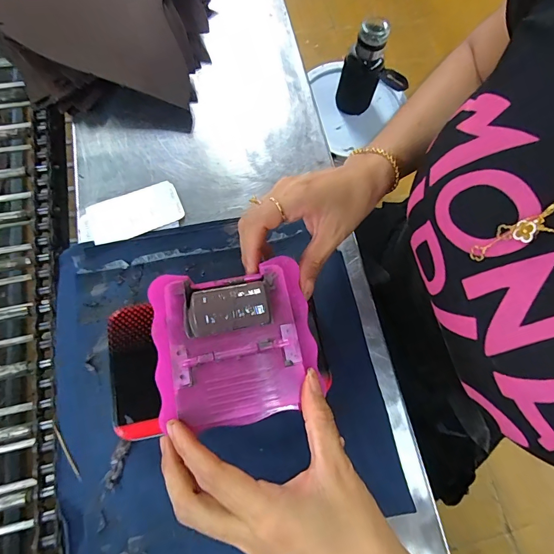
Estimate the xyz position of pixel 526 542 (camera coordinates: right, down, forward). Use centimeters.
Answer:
(65.4, 69.0, 104.0)

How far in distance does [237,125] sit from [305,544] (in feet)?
2.13

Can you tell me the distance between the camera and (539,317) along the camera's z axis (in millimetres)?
205

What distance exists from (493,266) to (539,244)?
0.093ft

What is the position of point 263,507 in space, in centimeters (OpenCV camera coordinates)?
(-0.7, 12.0, 21.0)

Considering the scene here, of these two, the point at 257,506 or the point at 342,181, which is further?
the point at 342,181

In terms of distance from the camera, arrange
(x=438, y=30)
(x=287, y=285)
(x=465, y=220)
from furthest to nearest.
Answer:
(x=438, y=30) → (x=287, y=285) → (x=465, y=220)

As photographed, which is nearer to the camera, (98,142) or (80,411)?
(80,411)

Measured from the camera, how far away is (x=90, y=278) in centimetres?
39.8

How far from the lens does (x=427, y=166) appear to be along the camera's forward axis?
0.875 feet

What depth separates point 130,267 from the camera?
1.333 feet

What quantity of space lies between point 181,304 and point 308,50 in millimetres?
1549

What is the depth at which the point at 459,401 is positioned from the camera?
1.360 feet

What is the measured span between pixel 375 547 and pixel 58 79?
52.3cm

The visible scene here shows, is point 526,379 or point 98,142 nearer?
point 526,379

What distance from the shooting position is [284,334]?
26.7cm

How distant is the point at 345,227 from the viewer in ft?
1.00

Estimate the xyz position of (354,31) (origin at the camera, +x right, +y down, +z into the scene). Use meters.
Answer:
(0.326, -1.035, 1.562)

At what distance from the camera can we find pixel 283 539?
20.5 centimetres

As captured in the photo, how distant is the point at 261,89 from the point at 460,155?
52.2cm

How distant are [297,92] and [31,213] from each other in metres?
0.35

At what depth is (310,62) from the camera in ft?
4.97

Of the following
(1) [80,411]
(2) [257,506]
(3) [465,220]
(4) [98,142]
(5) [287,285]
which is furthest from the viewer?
(4) [98,142]
